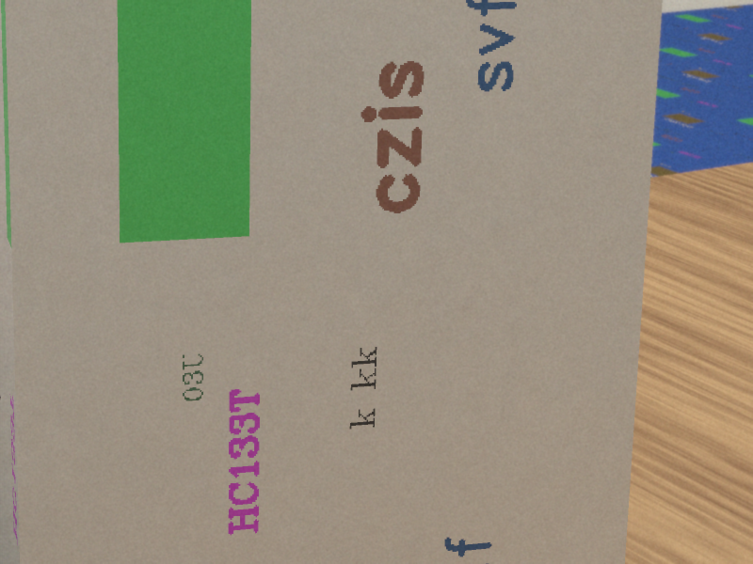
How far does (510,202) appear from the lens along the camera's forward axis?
48.4cm

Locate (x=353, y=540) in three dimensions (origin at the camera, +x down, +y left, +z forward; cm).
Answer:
(6.0, 0.5, 49.9)

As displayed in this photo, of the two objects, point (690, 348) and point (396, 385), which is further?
point (690, 348)

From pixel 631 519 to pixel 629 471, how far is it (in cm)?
14.6

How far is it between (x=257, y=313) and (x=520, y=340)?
6.3 centimetres

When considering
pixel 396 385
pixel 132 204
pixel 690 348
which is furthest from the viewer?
pixel 690 348

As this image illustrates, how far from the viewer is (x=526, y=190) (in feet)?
1.590

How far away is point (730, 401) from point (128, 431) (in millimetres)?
332

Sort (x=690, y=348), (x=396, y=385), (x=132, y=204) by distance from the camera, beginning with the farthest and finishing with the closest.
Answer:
(x=690, y=348) → (x=396, y=385) → (x=132, y=204)

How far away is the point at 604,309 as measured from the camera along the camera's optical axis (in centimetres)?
49.9

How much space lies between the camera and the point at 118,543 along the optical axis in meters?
0.484

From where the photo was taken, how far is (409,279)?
0.483 m

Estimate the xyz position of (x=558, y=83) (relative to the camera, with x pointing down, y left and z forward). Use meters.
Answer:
(-0.044, -0.040, 0.479)

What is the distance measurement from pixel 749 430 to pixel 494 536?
0.796 ft

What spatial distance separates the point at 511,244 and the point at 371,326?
3.7cm

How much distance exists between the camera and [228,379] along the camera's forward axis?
0.479 meters

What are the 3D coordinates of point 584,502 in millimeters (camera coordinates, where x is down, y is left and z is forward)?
(53, -50, 513)

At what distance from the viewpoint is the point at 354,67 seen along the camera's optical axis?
1.525 ft

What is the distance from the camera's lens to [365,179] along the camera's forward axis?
1.553 ft

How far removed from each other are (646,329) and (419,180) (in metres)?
0.367

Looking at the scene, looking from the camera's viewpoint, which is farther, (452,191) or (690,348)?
(690,348)

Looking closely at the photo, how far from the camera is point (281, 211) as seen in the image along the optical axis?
47.0cm
